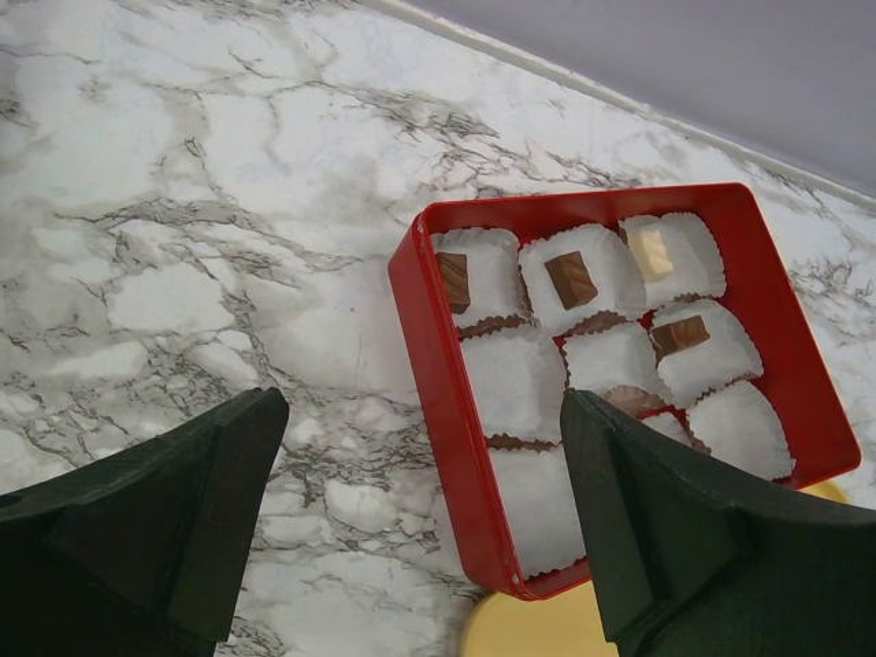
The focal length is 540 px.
| forward gap from the gripper tips along the gripper's axis to the red box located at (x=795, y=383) | 0.122 m |
| the red box left or right of hand | right |
| distance, fingertips to the yellow tray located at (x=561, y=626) | 0.217 m |
